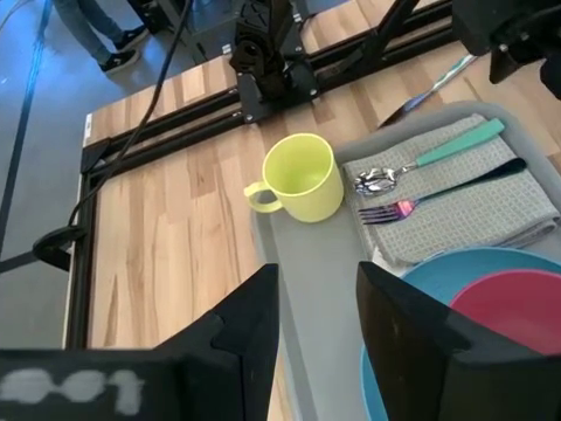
1. The spot at (296,195) and the spot at (27,212): distance in inches? Just the number.
91
2. Work out how far the spot at (125,298) is from the camera's viewpoint. Use inches. Just the number.
22
3. Give me the depth of the spot at (272,114). Use inches. Just the number.
24
